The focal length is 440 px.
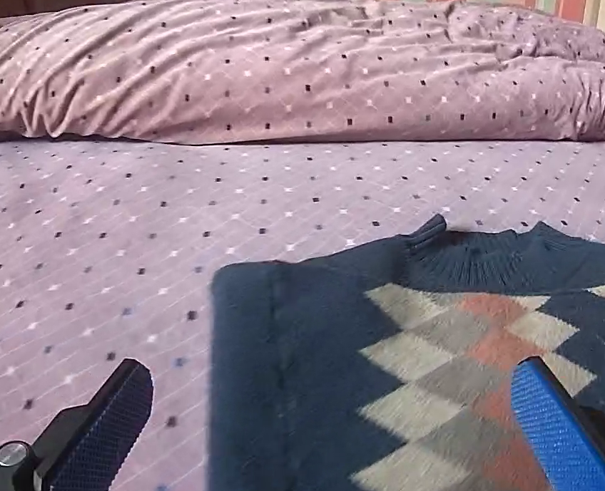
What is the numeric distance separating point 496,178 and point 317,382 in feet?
1.22

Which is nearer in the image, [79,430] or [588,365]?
[79,430]

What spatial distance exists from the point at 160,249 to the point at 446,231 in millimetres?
259

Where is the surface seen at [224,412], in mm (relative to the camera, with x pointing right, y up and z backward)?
(-42, -87, -218)

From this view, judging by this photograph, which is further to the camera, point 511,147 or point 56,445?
point 511,147

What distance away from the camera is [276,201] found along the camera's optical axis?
1.452ft

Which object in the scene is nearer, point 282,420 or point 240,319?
point 282,420

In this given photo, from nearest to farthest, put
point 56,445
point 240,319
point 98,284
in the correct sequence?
point 56,445
point 240,319
point 98,284

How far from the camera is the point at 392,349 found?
10.06 inches

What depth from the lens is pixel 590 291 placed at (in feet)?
1.00

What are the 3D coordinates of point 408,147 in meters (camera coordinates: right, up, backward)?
(0.139, 0.131, -0.563)

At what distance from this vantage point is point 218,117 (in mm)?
546

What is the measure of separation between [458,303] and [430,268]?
0.06m

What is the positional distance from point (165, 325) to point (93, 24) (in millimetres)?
503

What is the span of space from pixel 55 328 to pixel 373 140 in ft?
1.45

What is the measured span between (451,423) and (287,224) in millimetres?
247

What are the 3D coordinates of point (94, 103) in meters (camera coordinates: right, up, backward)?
(-0.281, 0.188, -0.524)

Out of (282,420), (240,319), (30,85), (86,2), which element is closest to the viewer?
(282,420)

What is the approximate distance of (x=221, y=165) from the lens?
51.4cm

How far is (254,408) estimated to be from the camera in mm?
219

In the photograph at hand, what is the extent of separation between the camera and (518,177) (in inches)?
19.53

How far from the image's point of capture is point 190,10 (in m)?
0.58

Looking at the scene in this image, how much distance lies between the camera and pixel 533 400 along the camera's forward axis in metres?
0.10
